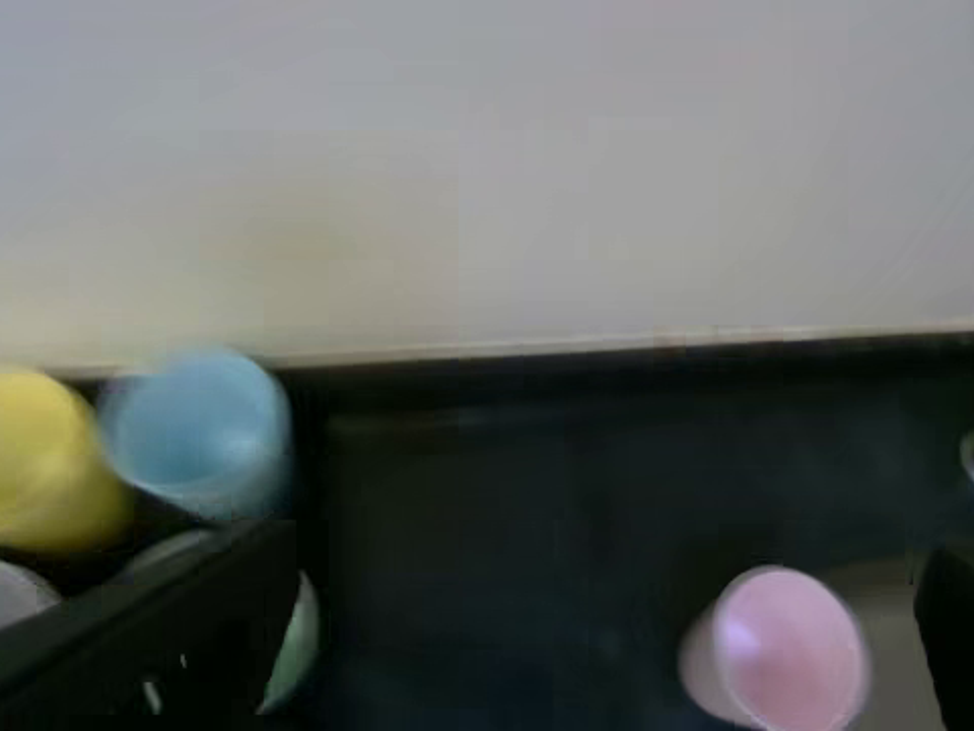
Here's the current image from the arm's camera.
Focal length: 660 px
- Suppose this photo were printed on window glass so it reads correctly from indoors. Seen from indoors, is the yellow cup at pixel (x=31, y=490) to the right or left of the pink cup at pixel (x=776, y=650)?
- left
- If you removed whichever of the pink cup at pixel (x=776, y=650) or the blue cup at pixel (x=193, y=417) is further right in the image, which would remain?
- the blue cup
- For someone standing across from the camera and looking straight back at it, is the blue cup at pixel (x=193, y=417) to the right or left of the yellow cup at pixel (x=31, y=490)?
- left
